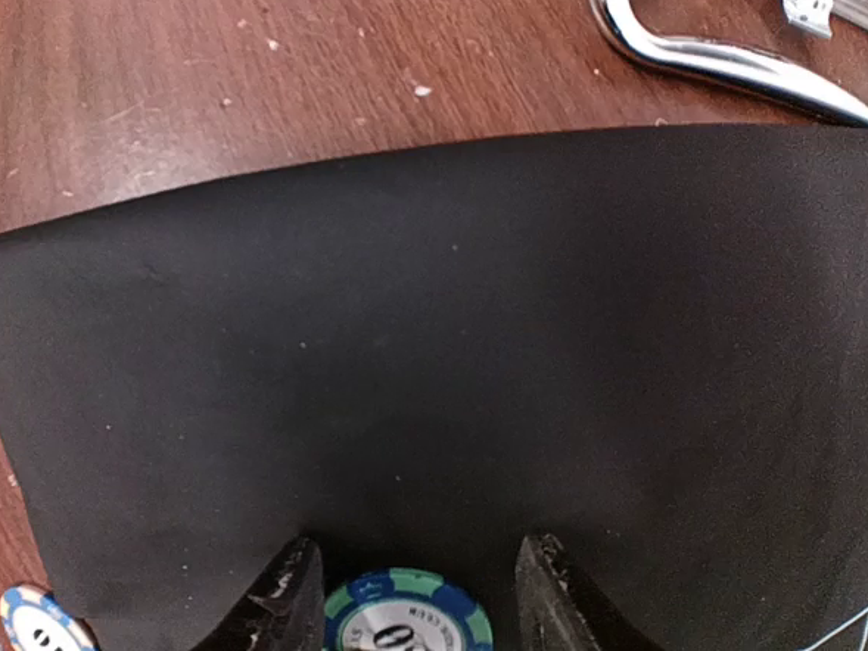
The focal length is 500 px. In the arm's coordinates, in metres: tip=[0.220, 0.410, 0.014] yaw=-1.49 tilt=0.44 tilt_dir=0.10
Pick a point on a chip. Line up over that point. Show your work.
Chip: pixel (400, 607)
Where the gripper would land: (419, 563)
Offset right in the picture ≈ -0.004 m
Offset up in the picture ≈ -0.008 m
Picture right, in the arm's axes = (cos(yaw), sin(yaw)) = (cos(-1.49), sin(-1.49)) = (0.081, -0.997)
Picture up, in the arm's axes = (-sin(yaw), cos(yaw)) = (0.997, 0.081)
Move = offset right × picture right + offset up × picture up = -0.004 × (0.081, -0.997) + (-0.008) × (0.997, 0.081) = (-0.008, 0.003) m
Goal = tip + move = (0.220, 0.410) + (-0.008, 0.003) = (0.212, 0.413) m
Length of the move = √((-0.008)² + 0.003²) = 0.009 m
Lined up before moving (within 0.02 m)? 0.009 < 0.02, so yes
